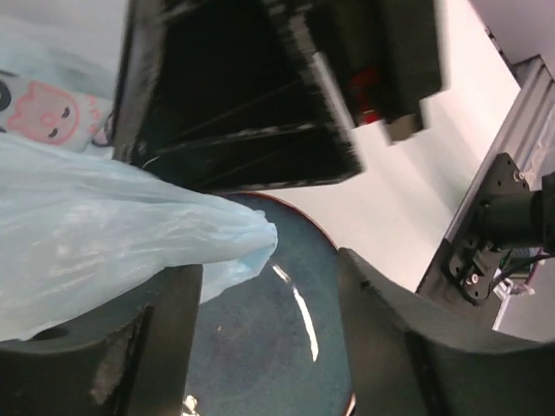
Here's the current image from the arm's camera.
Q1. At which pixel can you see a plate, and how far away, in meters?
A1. 258,392, 0.298 metres

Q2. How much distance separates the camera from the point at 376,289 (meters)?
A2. 0.105

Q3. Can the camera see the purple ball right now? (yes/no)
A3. No

